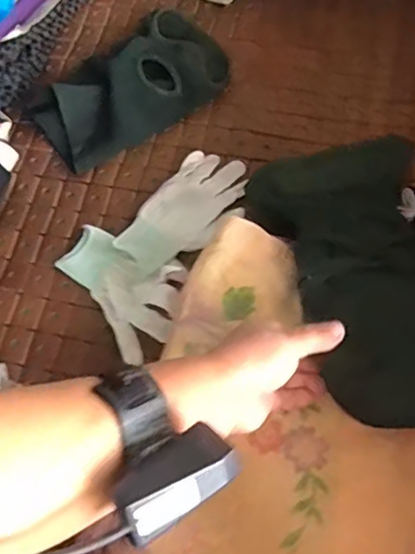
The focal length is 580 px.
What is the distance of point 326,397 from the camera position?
518 mm

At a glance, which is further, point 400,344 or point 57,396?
point 400,344

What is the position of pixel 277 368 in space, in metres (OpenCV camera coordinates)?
(0.049, 0.063, 0.424)

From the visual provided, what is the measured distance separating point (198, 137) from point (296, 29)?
21.6 centimetres

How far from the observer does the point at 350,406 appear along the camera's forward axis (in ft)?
1.680

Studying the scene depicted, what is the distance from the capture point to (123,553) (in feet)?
1.529

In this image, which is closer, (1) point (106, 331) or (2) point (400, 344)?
(2) point (400, 344)

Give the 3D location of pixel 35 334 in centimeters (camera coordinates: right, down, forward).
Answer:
(-18.6, 5.8, 62.4)

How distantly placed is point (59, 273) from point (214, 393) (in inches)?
12.82

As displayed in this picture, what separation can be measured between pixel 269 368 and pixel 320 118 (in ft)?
1.366

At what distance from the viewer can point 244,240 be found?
0.576 meters

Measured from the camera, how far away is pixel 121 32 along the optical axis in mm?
786

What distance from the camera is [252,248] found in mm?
579

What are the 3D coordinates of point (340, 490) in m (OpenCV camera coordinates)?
(0.105, 0.168, 0.490)

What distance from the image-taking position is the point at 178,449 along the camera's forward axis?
334 millimetres

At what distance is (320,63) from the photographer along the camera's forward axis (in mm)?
750

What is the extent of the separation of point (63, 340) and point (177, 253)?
15.4cm

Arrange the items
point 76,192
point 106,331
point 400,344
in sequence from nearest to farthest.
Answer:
point 400,344 < point 106,331 < point 76,192

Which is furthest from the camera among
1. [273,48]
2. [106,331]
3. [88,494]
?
[273,48]

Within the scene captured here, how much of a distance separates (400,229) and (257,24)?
37.8 centimetres

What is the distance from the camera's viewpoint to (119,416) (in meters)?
0.339

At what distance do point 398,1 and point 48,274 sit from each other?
599mm

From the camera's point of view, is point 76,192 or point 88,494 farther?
point 76,192
